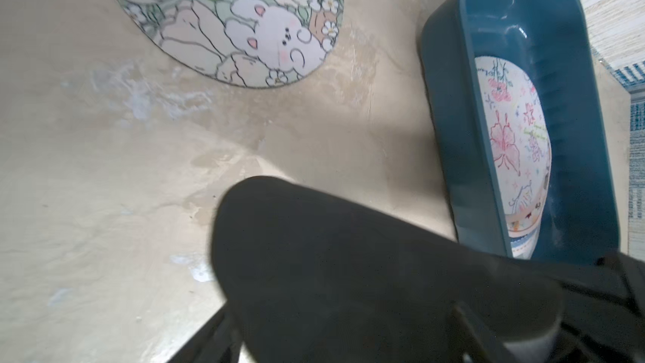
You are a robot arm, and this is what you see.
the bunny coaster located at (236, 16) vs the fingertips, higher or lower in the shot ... higher
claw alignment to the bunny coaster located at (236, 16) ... 0.09 m to the left, 0.10 m up
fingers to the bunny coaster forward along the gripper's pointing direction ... 0.16 m
